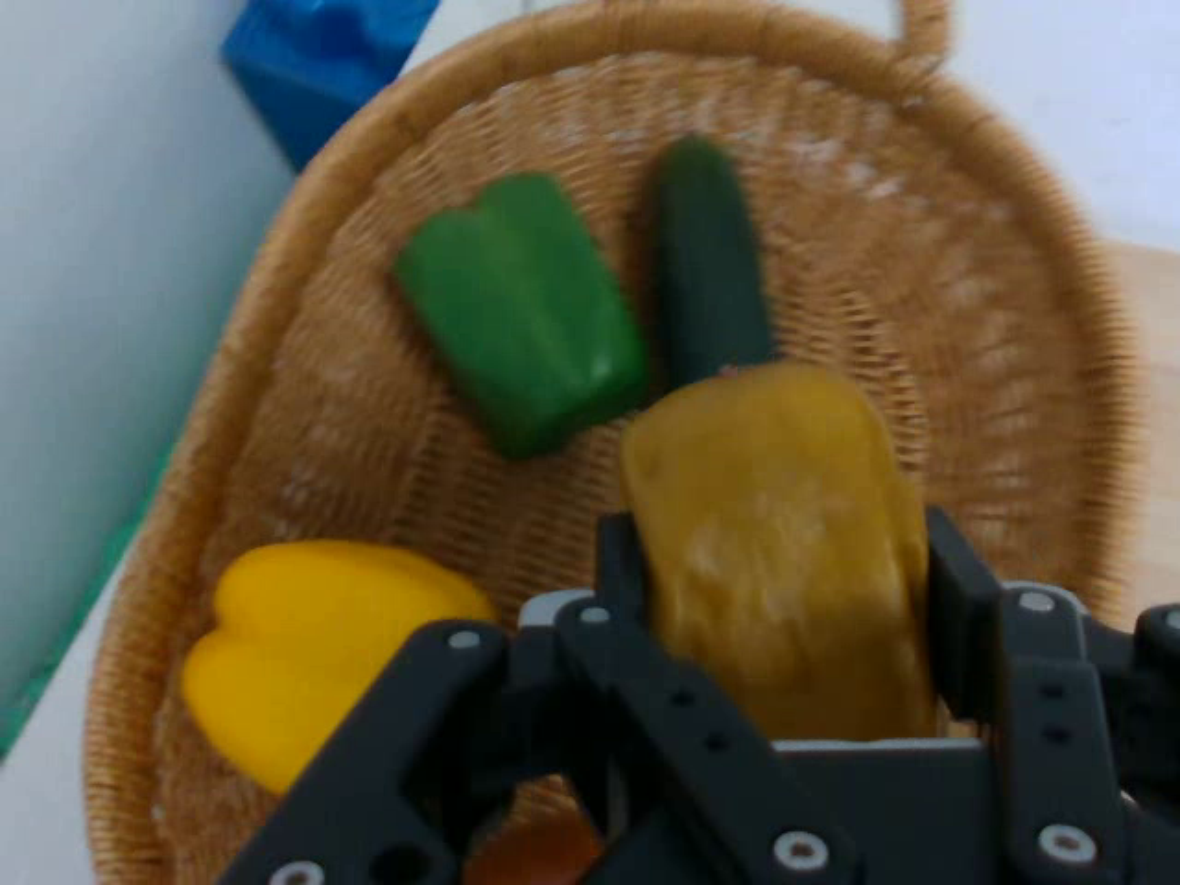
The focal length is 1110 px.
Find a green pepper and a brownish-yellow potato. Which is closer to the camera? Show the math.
Green pepper: pixel (520, 310), depth ≈ 34.6 cm
Brownish-yellow potato: pixel (777, 542), depth ≈ 16.7 cm
Depths: 16.7 < 34.6
Answer: brownish-yellow potato
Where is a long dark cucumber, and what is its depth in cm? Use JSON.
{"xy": [710, 266], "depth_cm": 36.1}
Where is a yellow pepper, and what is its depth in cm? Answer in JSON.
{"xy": [316, 638], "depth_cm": 30.0}
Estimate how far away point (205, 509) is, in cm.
33.1
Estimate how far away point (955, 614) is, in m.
0.160
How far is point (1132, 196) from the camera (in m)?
0.436
